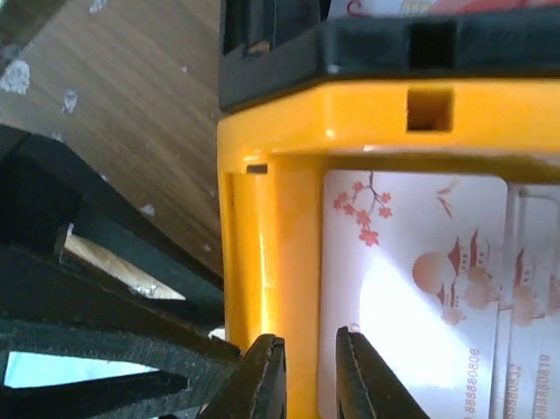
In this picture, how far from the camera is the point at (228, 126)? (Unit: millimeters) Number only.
117
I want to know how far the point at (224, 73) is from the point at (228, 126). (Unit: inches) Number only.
0.6
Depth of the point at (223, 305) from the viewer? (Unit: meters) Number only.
0.146
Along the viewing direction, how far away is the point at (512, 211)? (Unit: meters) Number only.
0.115
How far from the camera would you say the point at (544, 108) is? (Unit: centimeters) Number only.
6.0
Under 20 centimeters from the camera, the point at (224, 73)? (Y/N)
Y.
